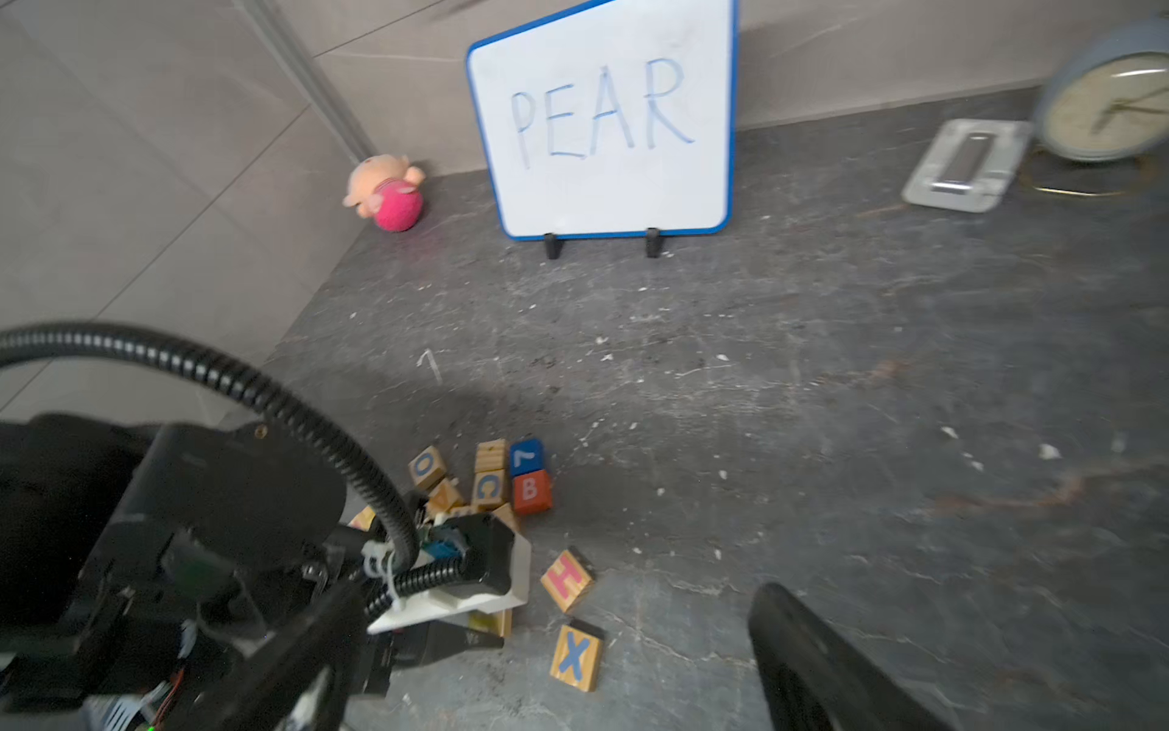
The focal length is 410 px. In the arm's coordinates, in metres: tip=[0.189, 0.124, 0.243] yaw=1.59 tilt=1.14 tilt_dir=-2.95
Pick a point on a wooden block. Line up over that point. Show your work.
Wooden block: at (533, 485)
Spot straight below the gripper: (687, 665)
Offset right in the image ≈ -0.112 m
Offset up in the image ≈ 0.124 m
Image right, in the arm's axes = (cos(yaw), sin(yaw)) = (cos(1.59), sin(1.59)) = (-0.019, 1.000)
Image up, in the arm's axes = (-sin(yaw), cos(yaw)) = (-1.000, -0.019)
Move = offset right × image right + offset up × image up = -0.112 × (-0.019, 1.000) + 0.124 × (-1.000, -0.019) = (-0.122, -0.114) m
New position = tip + move = (0.189, 0.124) + (-0.122, -0.114) = (0.067, 0.010) m
Distance to move = √((-0.122)² + (-0.114)²) = 0.167 m
Lined up before the move (within 0.02 m)? 0.167 ≥ 0.02, so no
